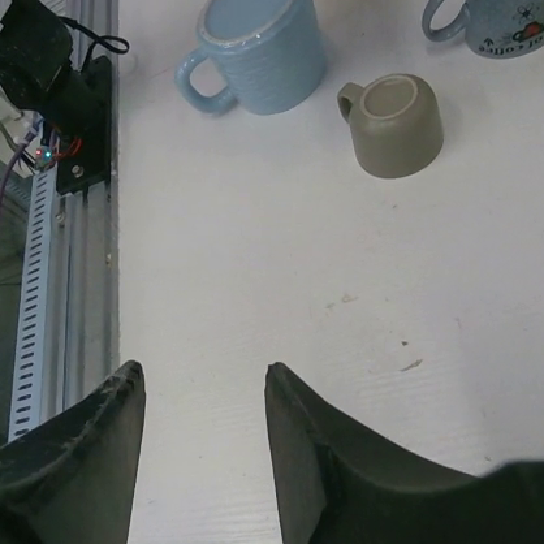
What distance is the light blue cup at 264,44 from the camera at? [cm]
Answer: It's roughly 40.4 centimetres from the lens.
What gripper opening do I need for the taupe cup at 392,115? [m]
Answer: I'd say 0.062 metres.
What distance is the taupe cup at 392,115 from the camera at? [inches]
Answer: Somewhere near 13.9 inches.
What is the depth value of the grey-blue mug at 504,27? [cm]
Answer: Its depth is about 37.0 centimetres.
